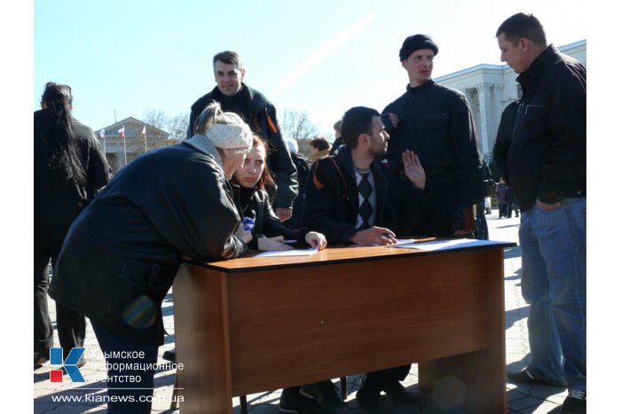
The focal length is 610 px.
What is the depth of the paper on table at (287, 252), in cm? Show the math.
Edges: (255, 255), (318, 251)
Real span ~ 27.8 cm
Span in the image = sqrt((318 - 255)**2 + (255 - 251)**2) = 63 px
Depth = focal length * real span / span in the image = 610 * 27.8 / 63 = 269.2 cm
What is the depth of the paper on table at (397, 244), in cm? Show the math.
Edges: (354, 246), (418, 241)
Real span ~ 33.8 cm
Span in the image = sqrt((418 - 354)**2 + (246 - 241)**2) = 64 px
Depth = focal length * real span / span in the image = 610 * 33.8 / 64 = 322.2 cm
